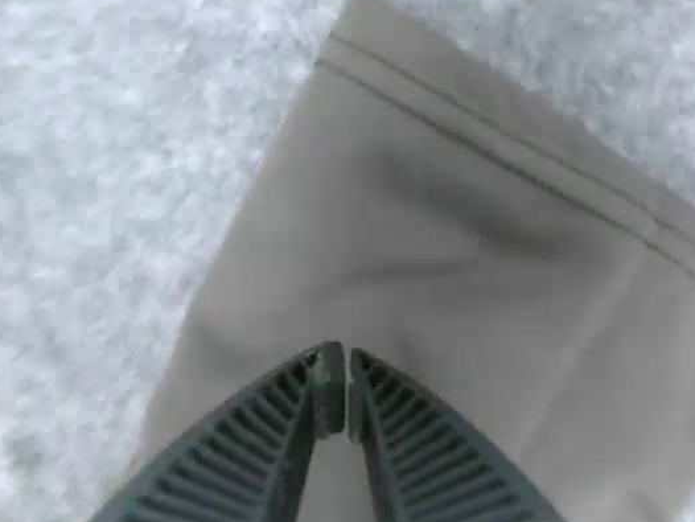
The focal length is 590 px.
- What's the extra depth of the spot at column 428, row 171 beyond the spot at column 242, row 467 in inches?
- 2.4 inches
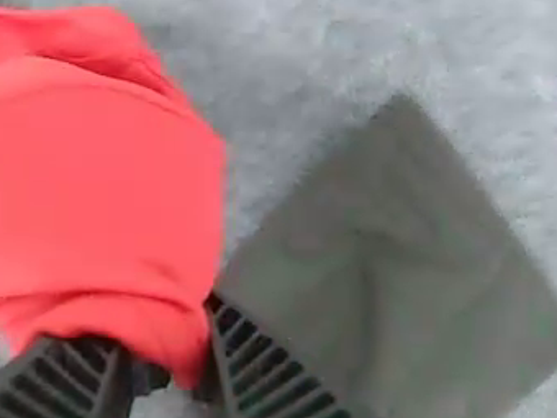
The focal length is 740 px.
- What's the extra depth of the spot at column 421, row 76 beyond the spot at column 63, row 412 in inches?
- 11.4 inches
